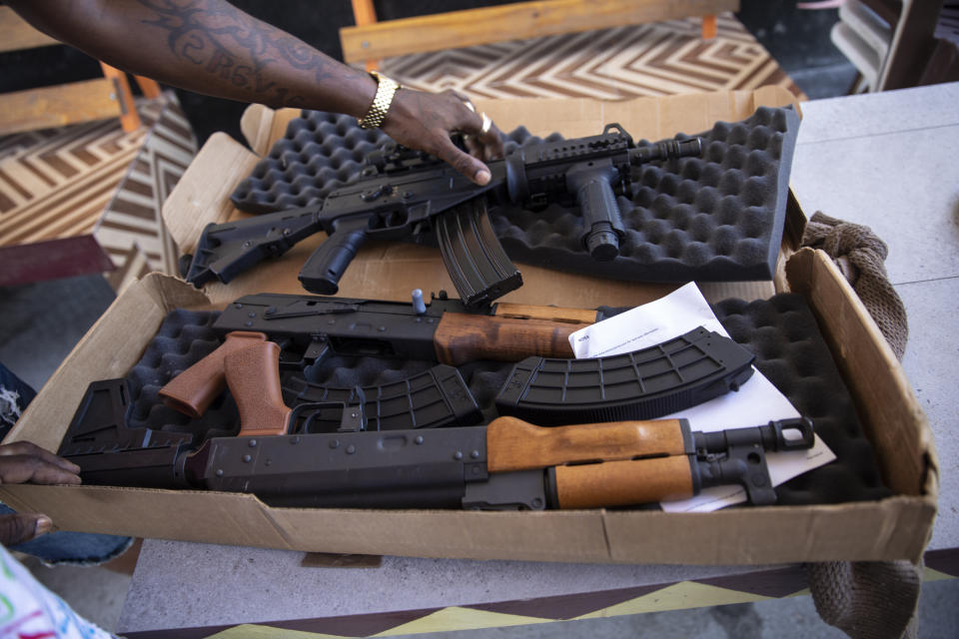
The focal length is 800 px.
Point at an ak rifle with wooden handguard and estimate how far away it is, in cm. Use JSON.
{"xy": [442, 465], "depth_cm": 69.2}
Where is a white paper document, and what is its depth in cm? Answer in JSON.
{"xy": [707, 412], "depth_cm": 73.7}
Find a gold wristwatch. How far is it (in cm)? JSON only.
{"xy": [380, 101], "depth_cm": 93.1}
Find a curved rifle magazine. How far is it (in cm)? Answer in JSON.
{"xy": [626, 382], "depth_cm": 74.3}
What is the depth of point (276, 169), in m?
1.194
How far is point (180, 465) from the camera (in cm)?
74.9
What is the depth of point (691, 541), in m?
0.618
